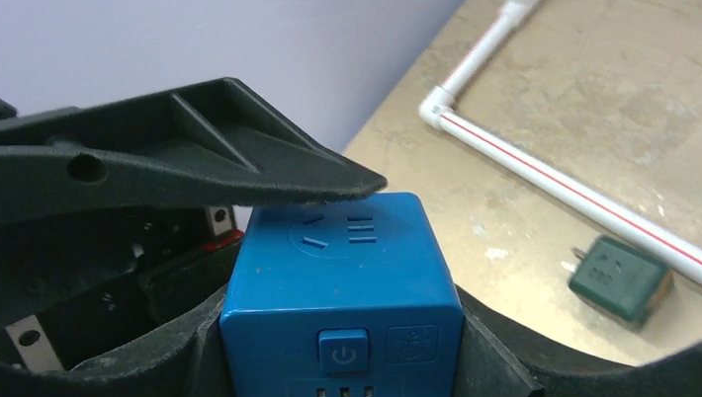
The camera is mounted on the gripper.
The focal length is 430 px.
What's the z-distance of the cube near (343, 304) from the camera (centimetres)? Maybe 9.5 cm.
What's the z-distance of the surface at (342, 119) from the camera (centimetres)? Maybe 72.1 cm.
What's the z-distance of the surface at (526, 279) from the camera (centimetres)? Maybe 44.9 cm.
